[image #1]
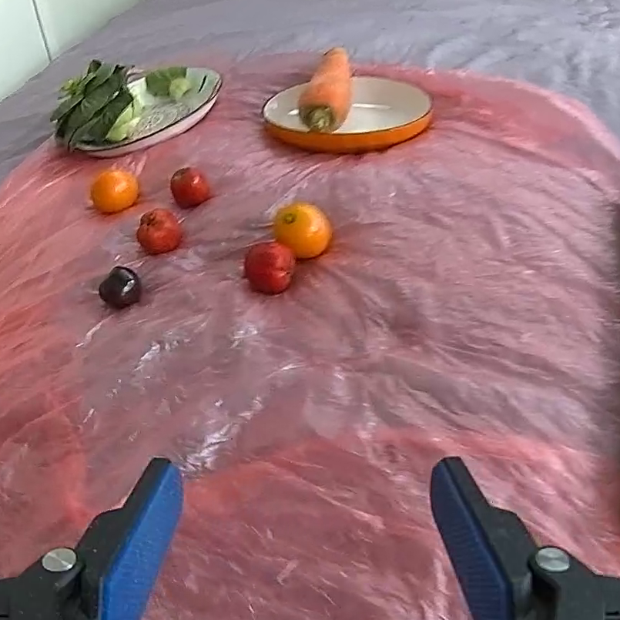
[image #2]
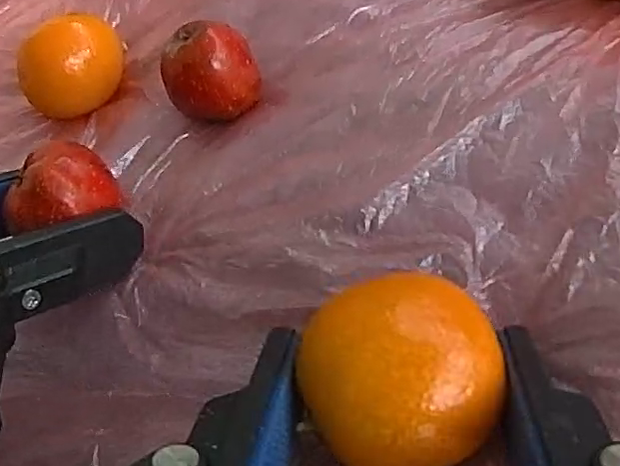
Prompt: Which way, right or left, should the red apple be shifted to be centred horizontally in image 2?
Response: right

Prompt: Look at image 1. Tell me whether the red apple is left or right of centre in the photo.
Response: left

